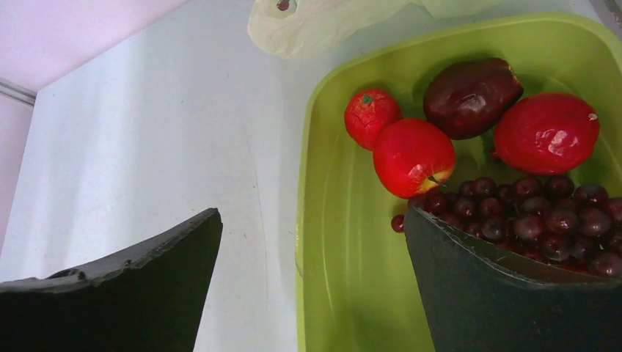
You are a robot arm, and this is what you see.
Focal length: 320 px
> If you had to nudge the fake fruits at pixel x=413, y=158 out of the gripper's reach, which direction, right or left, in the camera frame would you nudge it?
right
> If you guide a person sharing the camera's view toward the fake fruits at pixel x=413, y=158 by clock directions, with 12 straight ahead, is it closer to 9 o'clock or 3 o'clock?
3 o'clock
